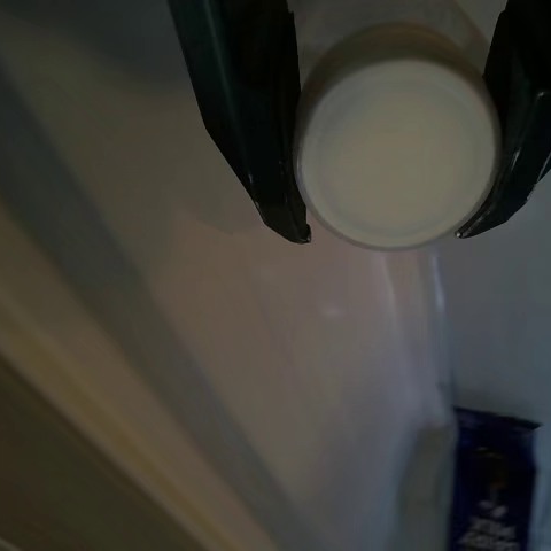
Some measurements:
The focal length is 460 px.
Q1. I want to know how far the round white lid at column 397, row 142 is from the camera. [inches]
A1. ~3 inches

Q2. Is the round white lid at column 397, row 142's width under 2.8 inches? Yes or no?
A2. yes

